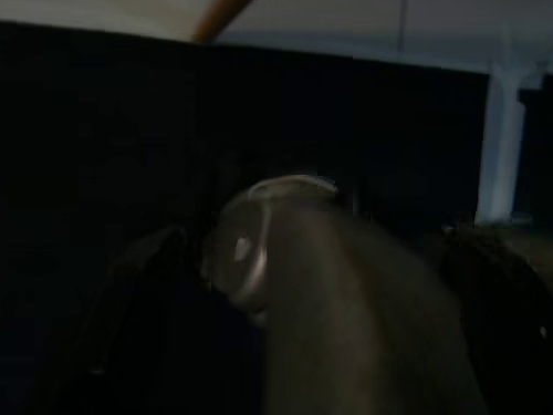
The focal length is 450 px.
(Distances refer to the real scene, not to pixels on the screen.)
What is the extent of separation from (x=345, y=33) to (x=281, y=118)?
0.157 meters

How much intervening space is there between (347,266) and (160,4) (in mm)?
504

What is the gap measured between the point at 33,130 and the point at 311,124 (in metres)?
0.360

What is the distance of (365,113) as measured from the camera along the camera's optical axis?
668 millimetres

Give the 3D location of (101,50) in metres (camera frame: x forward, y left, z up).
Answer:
(0.552, 0.217, 0.195)

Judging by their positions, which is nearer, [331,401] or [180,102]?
[331,401]

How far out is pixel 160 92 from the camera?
1.906ft

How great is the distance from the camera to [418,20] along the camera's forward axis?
0.668 metres

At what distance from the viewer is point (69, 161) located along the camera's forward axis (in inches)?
22.32

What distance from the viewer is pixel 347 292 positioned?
0.165 meters

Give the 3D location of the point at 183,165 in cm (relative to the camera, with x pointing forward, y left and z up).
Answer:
(60.6, 12.5, 5.7)

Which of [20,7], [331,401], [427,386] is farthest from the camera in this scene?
[20,7]

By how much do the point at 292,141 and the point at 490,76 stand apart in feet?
1.161

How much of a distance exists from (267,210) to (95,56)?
0.400 metres

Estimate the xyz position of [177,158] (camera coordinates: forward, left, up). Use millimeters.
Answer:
(602, 132, 65)

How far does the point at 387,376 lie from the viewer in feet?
0.451

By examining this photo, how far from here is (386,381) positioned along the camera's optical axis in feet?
0.447

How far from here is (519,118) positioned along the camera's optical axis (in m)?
0.743

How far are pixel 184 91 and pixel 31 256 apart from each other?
0.285m

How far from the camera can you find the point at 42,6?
523 mm

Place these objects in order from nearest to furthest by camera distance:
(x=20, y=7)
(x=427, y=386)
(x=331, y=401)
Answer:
(x=427, y=386)
(x=331, y=401)
(x=20, y=7)

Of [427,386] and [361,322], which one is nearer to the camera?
[427,386]

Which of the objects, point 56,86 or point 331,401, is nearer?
point 331,401
